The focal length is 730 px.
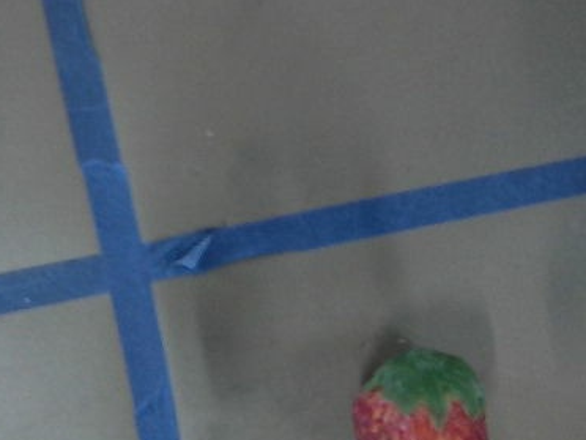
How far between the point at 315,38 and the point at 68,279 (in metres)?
0.08

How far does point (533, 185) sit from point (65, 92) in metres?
0.12

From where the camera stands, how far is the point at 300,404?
0.629 ft

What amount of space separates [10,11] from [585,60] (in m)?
0.14

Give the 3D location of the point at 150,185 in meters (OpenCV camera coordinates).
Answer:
(-0.035, -0.008, 0.177)

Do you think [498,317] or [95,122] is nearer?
[95,122]

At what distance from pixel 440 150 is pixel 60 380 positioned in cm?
11.2

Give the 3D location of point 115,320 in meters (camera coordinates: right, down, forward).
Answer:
(-0.044, 0.025, 0.181)

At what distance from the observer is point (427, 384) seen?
17.3cm

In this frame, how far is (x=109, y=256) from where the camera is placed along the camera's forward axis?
17.9cm

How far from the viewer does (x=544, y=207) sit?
193 mm

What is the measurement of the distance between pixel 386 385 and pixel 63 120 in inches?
3.91

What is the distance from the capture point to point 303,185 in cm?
18.3

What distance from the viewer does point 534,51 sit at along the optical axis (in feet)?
0.61

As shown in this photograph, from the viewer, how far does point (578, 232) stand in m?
0.20

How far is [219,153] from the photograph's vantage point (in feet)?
0.59

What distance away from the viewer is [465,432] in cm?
17.1

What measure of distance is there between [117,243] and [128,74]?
41 mm

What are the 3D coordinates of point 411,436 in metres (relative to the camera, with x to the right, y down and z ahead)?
(0.028, 0.050, 0.171)
